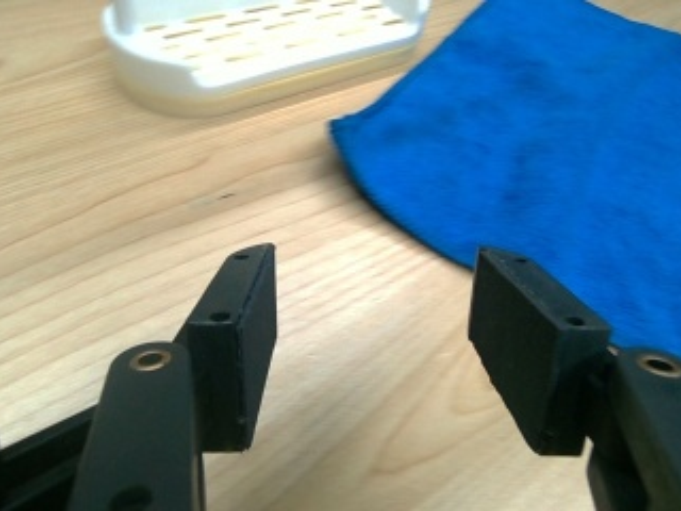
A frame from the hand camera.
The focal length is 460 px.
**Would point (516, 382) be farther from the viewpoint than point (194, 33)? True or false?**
False

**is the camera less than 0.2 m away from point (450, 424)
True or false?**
True

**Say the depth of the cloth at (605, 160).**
About 0.239 m

